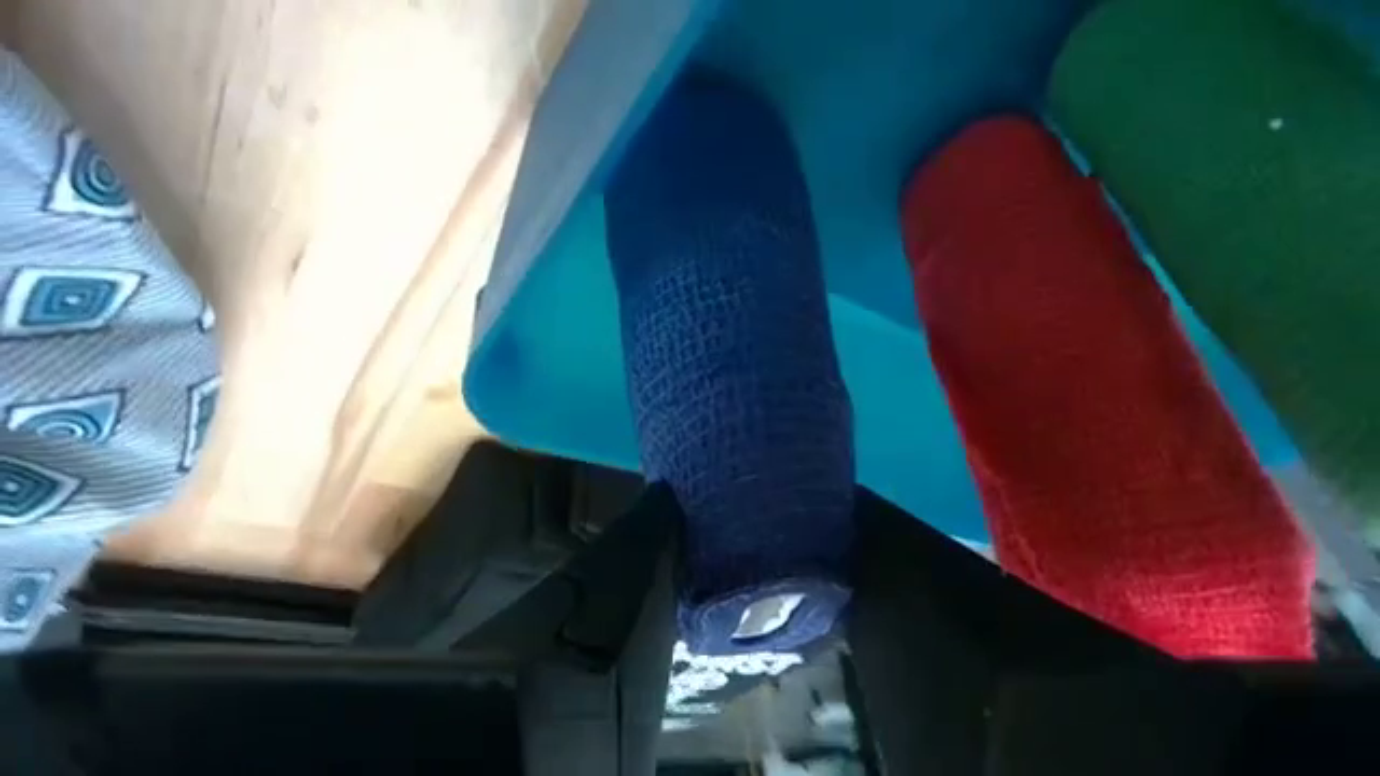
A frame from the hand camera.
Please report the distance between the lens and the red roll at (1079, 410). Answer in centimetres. About 11.6 centimetres
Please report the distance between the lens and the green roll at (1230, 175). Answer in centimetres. About 11.2 centimetres
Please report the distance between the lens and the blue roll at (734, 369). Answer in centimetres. About 9.9 centimetres
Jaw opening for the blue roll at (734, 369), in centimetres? About 3.2 centimetres
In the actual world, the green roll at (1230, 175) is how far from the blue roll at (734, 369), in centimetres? About 8.8 centimetres
